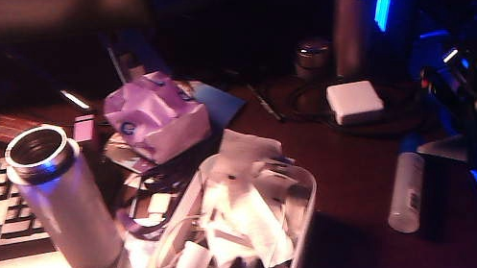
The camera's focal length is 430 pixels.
Which is the closer of the two, the crumpled purple bag or the flat white block? crumpled purple bag
How broad is the flat white block? Measure in inches. Number only. 4
depth from camera for the bottle
Measure in inches. Number only. 23
Find the distance between the box and the camera. Measure in inches. Number only. 20
